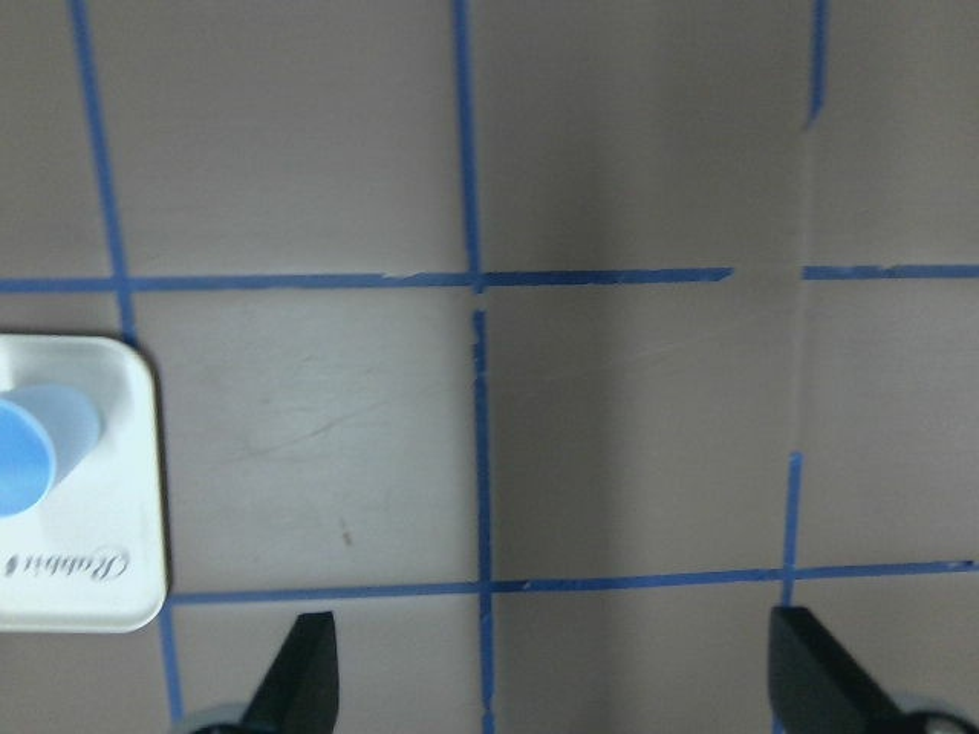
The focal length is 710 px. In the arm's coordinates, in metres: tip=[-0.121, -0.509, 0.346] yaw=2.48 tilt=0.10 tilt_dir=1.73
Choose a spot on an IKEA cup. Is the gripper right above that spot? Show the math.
IKEA cup: at (49, 421)
Spot straight below the gripper: (479, 362)
Gap right in the image ~ -0.264 m
Gap up in the image ~ -0.016 m
Image right, in the arm's axes = (cos(yaw), sin(yaw)) = (cos(2.48), sin(2.48)) = (-0.789, 0.614)
Image up, in the arm's axes = (-sin(yaw), cos(yaw)) = (-0.614, -0.789)
Move = gap right * image right + gap up * image up = -0.264 * (-0.789, 0.614) + (-0.016) * (-0.614, -0.789) = (0.218, -0.149) m
Target = tip + move = (-0.121, -0.509) + (0.218, -0.149) = (0.097, -0.658) m
Distance to move = sqrt(0.218**2 + (-0.149)**2) = 0.264 m
Lined up (within 0.02 m)? 0.264 >= 0.02, so no
